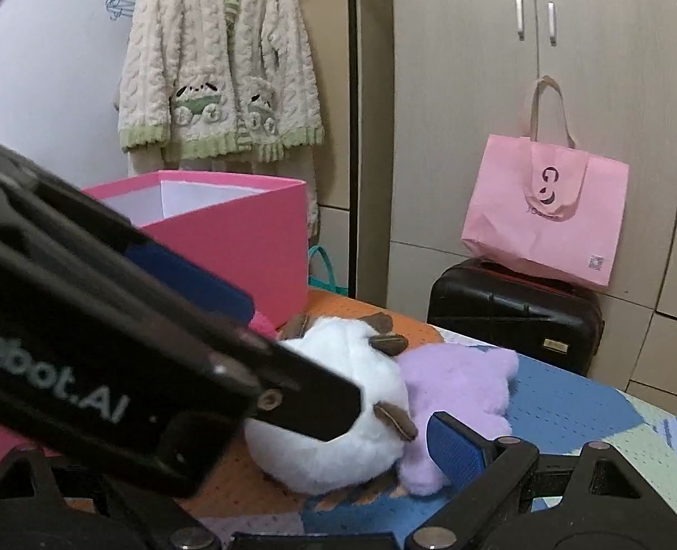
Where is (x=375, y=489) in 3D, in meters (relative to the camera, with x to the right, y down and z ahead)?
(0.019, 0.102, 0.178)

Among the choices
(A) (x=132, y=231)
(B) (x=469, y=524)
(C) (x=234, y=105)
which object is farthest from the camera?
(C) (x=234, y=105)

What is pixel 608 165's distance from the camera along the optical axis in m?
0.671

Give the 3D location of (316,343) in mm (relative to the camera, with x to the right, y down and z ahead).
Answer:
(-10, 29, 175)

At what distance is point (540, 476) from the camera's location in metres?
0.081

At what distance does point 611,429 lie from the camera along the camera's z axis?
21.2cm

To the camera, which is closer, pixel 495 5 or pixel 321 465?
pixel 321 465

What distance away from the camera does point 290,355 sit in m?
0.089

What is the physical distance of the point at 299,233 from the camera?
32.0 cm

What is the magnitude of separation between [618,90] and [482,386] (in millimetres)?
843

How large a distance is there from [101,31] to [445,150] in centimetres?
130.2

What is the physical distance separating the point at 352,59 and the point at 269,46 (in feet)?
1.282

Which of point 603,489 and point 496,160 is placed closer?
point 603,489

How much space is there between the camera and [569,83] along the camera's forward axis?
72.5cm

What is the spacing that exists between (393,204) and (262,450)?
95.3cm

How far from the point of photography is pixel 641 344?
781 mm

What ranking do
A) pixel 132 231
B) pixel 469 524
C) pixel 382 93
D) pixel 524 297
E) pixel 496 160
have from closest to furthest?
1. pixel 469 524
2. pixel 132 231
3. pixel 524 297
4. pixel 496 160
5. pixel 382 93

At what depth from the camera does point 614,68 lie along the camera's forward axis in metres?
0.653

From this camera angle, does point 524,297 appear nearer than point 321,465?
No

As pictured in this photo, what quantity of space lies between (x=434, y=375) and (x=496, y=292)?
1.983 ft

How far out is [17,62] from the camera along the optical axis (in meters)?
0.954

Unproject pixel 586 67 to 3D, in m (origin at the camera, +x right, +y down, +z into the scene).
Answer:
(0.538, -0.467, 0.690)

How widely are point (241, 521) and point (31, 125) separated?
1.532 m
